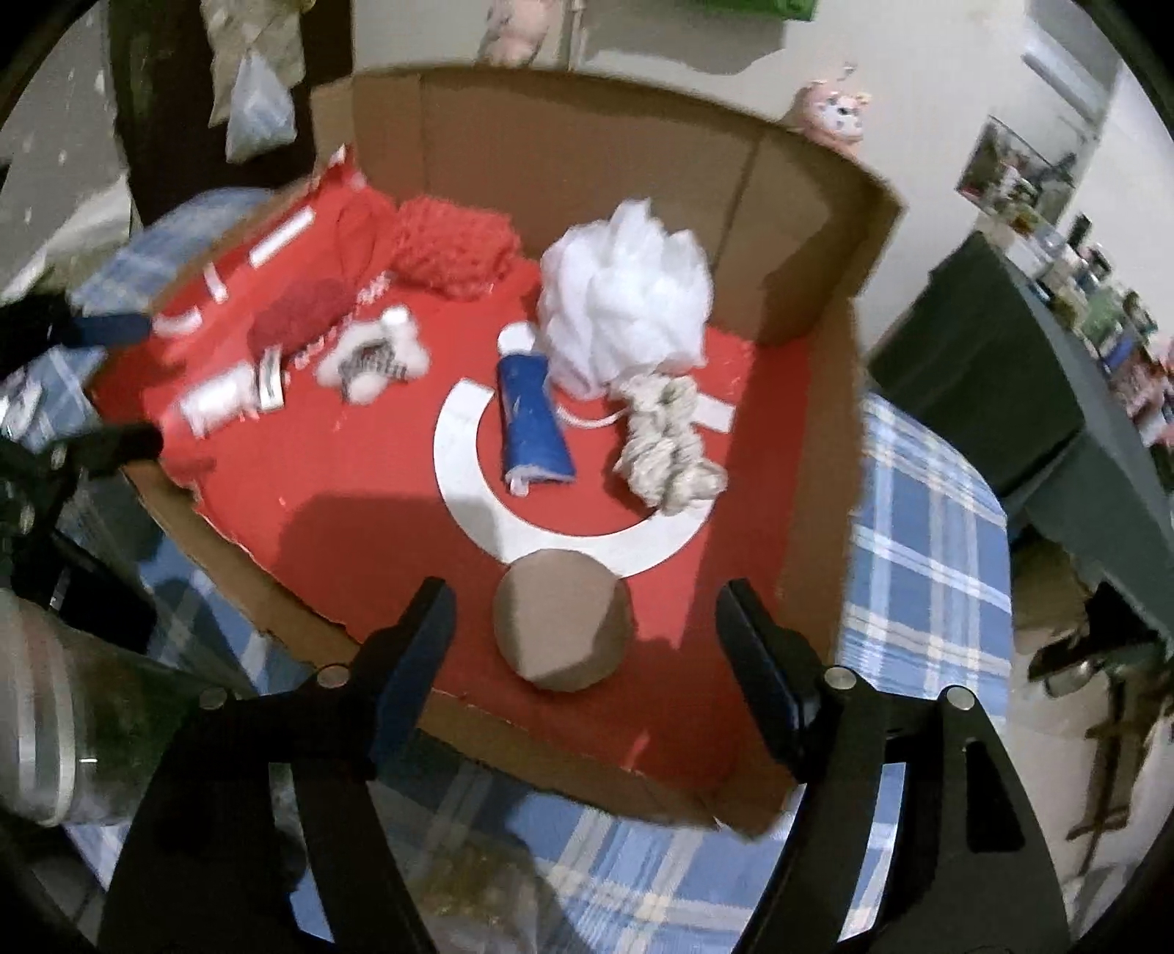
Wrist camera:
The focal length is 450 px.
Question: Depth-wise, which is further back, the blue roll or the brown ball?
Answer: The blue roll

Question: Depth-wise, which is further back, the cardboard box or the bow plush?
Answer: The bow plush

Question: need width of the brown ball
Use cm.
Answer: ~5.3 centimeters

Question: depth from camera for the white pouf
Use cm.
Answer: ~19.8 centimeters

